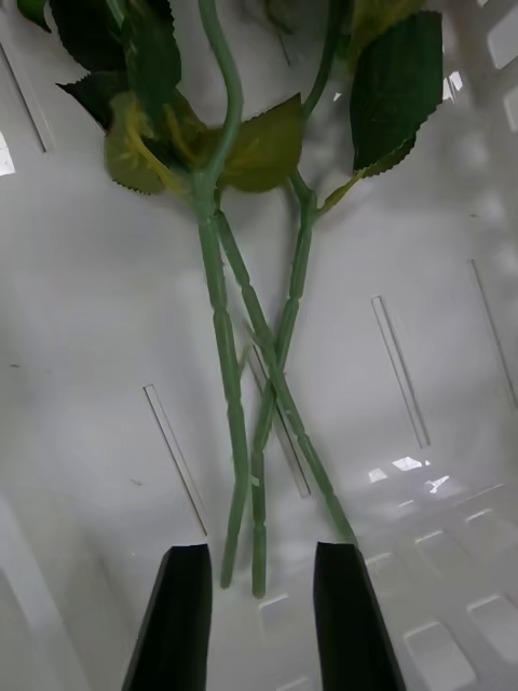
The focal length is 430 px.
1. How far apart, point to point, are the spot at pixel [421, 239] and the spot at pixel [188, 339], in m? No need to be exact.
0.11
2. How far apart, point to point, are the spot at pixel [158, 308] and the spot at pixel [480, 235], in m? No need to be exact.
0.15
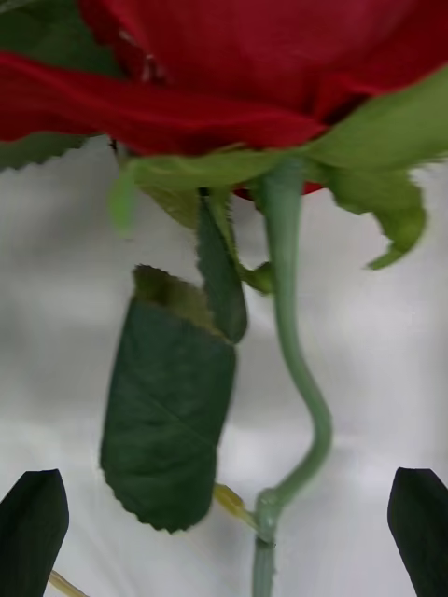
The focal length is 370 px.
3. How far apart, point to point, are the spot at pixel [18, 449] and the spot at pixel [155, 443], in m? No need to be exact.
0.09
4. How far apart, point to point, are the spot at pixel [382, 505] and the spot at pixel [205, 553], in m? No need to be exact.
0.07
